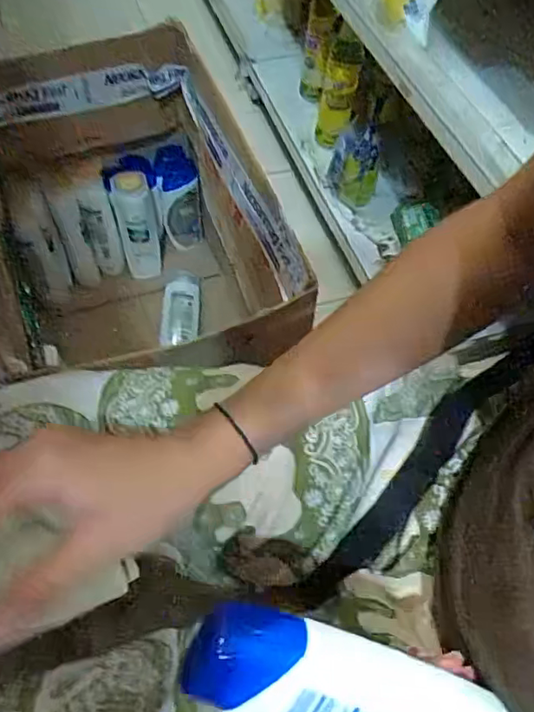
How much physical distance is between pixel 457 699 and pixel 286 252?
0.400 metres

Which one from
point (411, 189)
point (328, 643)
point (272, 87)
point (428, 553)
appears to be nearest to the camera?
point (328, 643)

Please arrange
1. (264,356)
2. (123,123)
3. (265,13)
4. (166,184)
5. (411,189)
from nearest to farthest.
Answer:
(264,356)
(123,123)
(166,184)
(411,189)
(265,13)

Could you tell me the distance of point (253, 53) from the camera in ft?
4.702

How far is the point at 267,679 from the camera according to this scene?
0.791 ft

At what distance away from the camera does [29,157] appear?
0.724m

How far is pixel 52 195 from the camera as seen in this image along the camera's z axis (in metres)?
0.774

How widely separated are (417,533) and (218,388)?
0.163 meters

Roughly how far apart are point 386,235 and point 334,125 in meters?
0.273

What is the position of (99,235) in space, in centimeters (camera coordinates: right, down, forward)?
(-25.1, -18.1, 85.2)

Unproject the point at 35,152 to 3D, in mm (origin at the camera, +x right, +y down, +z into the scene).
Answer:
(-294, -259, 724)

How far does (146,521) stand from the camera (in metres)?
0.276

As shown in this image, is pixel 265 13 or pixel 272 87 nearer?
pixel 272 87

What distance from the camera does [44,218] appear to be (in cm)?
79.0

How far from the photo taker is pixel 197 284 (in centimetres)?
90.0

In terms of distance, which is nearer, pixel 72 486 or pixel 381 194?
pixel 72 486

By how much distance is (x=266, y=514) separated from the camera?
399 mm

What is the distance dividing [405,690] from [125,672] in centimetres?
20.7

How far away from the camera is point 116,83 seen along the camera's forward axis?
718mm

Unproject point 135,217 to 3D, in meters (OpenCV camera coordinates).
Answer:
(-0.192, -0.202, 0.832)

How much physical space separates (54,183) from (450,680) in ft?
2.392

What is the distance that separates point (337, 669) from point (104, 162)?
0.761 m

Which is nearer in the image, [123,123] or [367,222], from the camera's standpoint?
[123,123]
